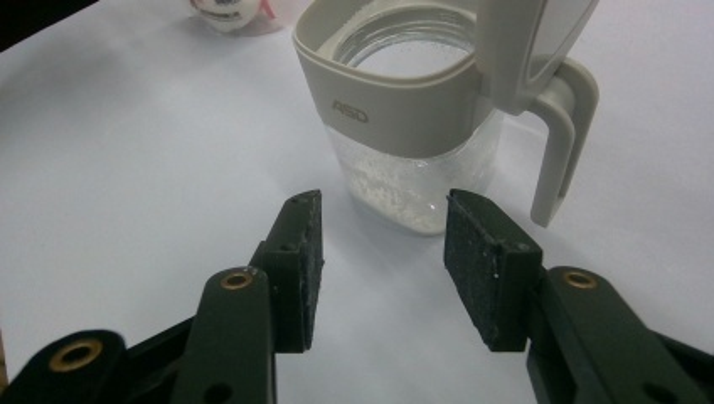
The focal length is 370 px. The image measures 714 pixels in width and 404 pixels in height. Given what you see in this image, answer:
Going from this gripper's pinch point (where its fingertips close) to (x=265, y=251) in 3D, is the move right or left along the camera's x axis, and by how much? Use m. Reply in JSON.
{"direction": "left", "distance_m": 0.027}

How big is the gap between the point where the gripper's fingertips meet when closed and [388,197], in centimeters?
6.8

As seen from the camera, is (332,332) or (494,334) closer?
(494,334)

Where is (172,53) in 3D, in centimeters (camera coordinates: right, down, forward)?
(-17.5, -14.1, 34.6)

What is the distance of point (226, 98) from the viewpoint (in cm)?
29.3

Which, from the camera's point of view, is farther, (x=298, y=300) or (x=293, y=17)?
(x=293, y=17)

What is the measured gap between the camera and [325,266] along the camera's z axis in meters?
0.197

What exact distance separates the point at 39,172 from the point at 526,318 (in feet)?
1.199

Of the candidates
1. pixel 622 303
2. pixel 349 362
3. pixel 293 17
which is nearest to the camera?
pixel 622 303

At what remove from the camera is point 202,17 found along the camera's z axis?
335mm

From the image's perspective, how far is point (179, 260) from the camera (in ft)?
0.720

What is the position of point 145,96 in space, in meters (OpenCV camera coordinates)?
(-0.184, -0.092, 0.318)

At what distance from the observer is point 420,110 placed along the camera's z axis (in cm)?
11.7

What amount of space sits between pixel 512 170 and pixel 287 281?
17.0 centimetres

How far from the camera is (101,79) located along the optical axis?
346mm

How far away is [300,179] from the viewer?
0.233 meters

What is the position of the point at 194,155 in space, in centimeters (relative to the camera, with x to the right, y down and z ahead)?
(-11.8, -3.3, 26.5)

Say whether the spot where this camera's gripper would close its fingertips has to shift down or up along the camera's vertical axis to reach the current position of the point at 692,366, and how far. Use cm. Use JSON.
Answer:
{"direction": "down", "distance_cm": 1.9}

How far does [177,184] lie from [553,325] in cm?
24.9

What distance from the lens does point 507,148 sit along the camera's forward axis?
21.3cm

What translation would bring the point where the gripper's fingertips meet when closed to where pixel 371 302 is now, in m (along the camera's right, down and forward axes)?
(-0.001, 0.043, 0.069)

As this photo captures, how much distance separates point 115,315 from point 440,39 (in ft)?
0.748

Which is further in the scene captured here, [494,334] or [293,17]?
[293,17]

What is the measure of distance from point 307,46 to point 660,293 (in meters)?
0.182

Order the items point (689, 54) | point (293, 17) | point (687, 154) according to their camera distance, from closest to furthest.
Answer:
1. point (687, 154)
2. point (689, 54)
3. point (293, 17)

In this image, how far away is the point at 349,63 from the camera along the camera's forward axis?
16.6 cm

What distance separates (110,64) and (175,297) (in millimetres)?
280
